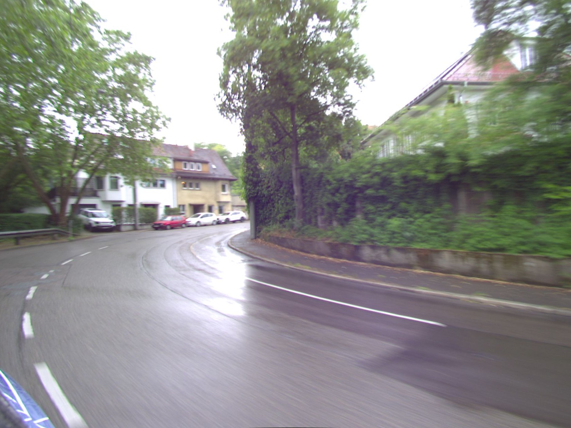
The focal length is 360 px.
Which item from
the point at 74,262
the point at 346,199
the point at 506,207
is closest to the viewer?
the point at 506,207

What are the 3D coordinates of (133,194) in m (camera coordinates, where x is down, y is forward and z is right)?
(-1.90, 36.22, -15.25)

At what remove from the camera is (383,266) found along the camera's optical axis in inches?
398

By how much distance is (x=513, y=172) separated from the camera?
8398 millimetres

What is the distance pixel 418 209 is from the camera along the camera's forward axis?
10.2m

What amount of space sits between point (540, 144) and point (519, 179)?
0.85 meters

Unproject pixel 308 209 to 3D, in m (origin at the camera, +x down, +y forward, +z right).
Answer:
(-0.17, 14.38, 0.95)

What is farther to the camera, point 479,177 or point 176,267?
point 176,267

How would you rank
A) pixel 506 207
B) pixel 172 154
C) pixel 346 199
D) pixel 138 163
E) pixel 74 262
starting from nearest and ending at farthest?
pixel 506 207 → pixel 346 199 → pixel 74 262 → pixel 138 163 → pixel 172 154

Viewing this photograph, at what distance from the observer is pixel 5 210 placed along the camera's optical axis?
102 ft

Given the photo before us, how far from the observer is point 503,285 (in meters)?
7.68

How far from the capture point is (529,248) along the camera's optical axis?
7.58 meters

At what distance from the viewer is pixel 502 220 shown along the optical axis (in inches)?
314

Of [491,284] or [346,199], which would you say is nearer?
[491,284]

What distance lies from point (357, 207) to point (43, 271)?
10.3 m

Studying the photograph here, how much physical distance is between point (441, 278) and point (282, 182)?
878cm

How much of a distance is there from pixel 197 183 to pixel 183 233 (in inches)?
451

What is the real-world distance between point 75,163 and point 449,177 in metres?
27.6

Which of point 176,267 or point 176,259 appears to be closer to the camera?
point 176,267

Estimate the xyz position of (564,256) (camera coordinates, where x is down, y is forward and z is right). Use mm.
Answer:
(834, 6979, 5580)

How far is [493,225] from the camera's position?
8.38 meters

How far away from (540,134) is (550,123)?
0.27 m

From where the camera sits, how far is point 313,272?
10219 millimetres
